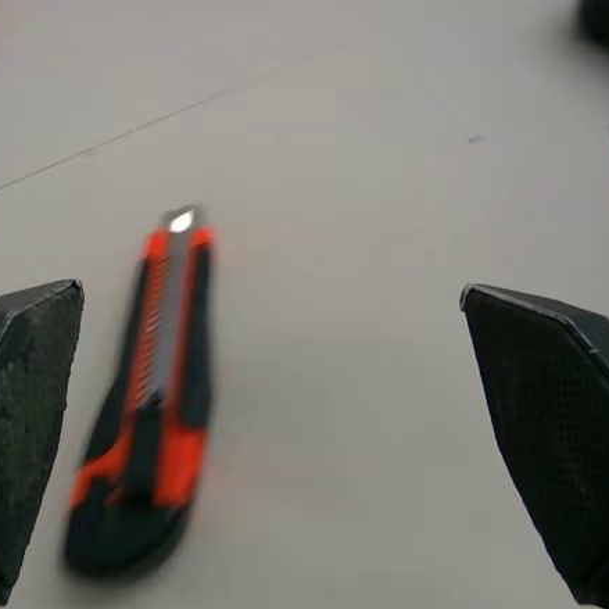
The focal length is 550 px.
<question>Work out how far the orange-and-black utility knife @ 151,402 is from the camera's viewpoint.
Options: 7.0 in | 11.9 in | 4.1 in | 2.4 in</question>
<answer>7.0 in</answer>
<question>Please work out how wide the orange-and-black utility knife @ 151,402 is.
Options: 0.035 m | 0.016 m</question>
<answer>0.035 m</answer>
